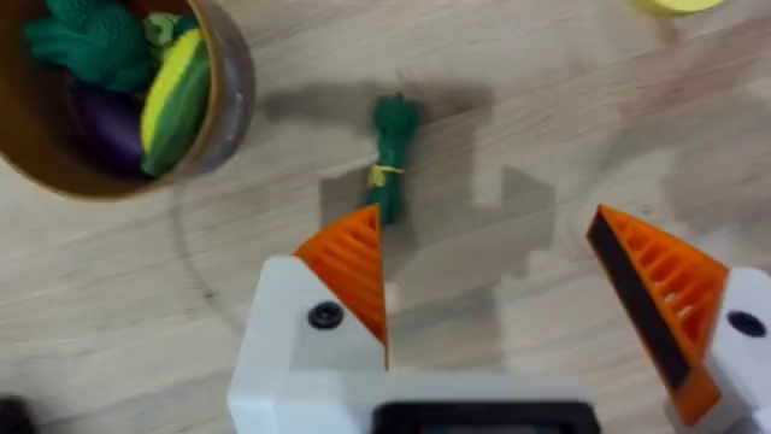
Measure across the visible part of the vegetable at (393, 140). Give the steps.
Physical size ≈ 10.0 cm
Endpoints: (386, 225), (397, 92)
Size in the image = √((397 − 386)² + (225 − 92)²) = 133 px
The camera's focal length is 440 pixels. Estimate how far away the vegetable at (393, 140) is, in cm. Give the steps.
Depth = focal length × physical size ÷ size in the image = 440 × 10.0 ÷ 133 = 33.1 cm
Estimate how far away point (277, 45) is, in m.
0.339
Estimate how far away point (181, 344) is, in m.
0.351
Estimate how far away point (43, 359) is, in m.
0.352
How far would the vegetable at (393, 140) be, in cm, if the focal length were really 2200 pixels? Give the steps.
Depth = focal length × physical size ÷ size in the image = 2200 × 10.0 ÷ 133 = 165.4 cm
